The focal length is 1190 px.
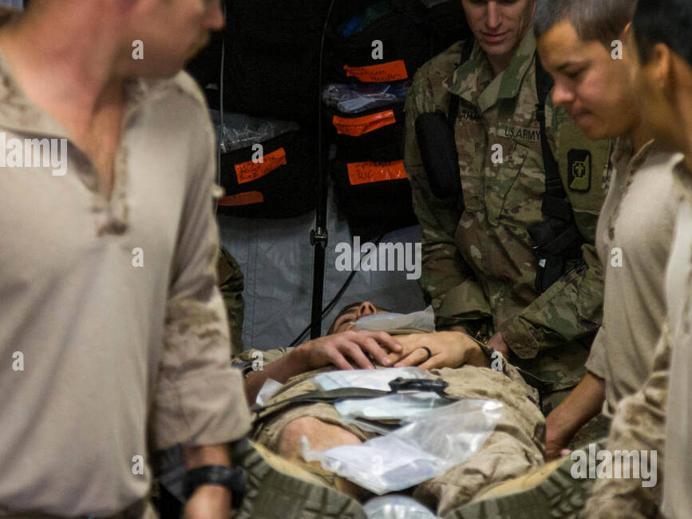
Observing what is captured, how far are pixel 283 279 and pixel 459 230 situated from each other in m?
0.71

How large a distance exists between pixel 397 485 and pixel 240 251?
1.64m

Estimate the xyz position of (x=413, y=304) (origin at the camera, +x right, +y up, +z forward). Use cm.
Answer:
(20, -14, 359)

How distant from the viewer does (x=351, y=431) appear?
2345 mm

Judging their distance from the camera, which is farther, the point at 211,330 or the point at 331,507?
the point at 331,507

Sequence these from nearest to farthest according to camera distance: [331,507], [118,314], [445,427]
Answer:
[118,314] → [331,507] → [445,427]

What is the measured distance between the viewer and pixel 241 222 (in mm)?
3660

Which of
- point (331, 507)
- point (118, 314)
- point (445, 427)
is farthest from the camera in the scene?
point (445, 427)

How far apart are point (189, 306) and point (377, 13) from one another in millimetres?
2323

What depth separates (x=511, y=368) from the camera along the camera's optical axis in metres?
2.77

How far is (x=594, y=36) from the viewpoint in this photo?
187cm

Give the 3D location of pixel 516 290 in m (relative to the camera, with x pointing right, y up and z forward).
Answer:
(0.43, -0.08, 2.99)

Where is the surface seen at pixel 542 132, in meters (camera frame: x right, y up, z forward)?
(0.46, 0.30, 2.82)

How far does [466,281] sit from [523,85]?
56cm

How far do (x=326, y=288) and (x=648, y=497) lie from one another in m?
2.27

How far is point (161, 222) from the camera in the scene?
1.31m

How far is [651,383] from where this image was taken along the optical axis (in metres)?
1.45

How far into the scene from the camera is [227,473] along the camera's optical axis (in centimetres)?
143

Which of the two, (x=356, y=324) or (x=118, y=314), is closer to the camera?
(x=118, y=314)

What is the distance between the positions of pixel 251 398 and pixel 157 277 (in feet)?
4.82

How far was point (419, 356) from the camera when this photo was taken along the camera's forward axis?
271 centimetres

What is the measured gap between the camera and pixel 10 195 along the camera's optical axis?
3.96 feet

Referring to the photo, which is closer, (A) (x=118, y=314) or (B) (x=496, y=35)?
(A) (x=118, y=314)
